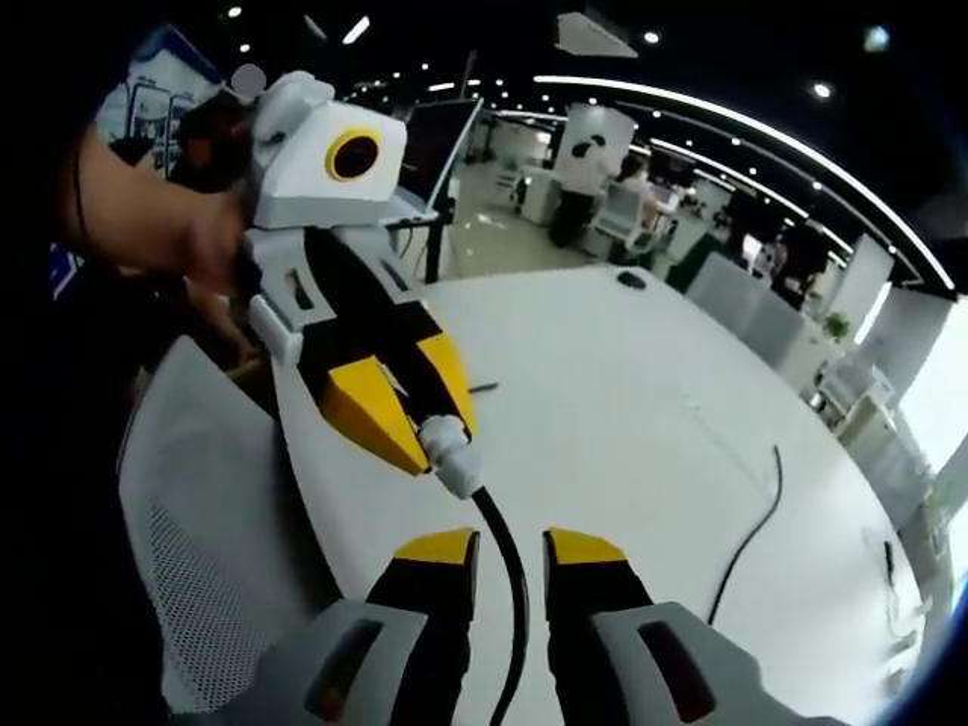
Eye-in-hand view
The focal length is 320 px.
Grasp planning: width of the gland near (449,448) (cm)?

approx. 1.7 cm

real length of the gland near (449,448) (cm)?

approx. 3.1 cm

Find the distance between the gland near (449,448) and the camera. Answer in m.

approx. 0.108 m

